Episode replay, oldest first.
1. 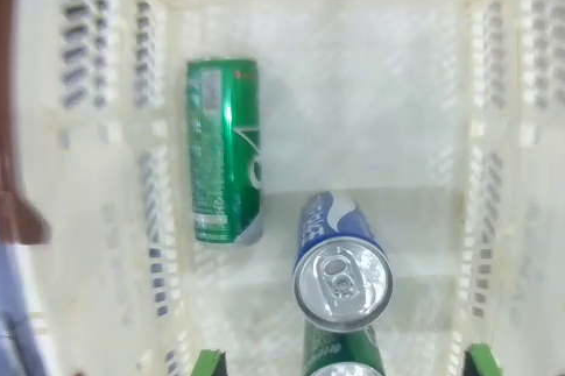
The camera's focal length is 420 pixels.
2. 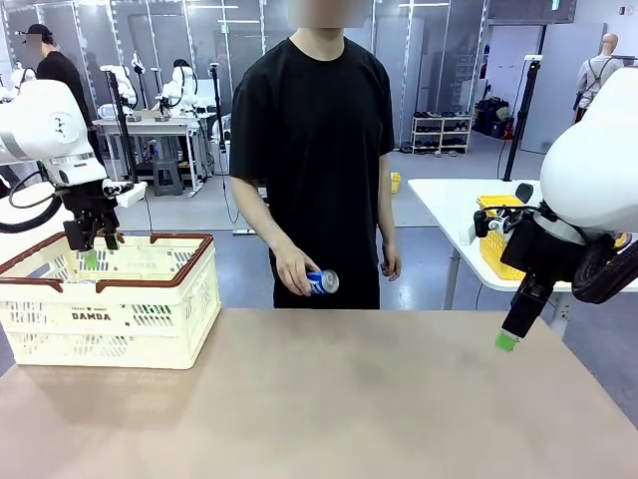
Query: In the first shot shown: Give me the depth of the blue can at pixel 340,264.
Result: 20.6cm
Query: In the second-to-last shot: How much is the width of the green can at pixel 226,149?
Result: 4.8cm
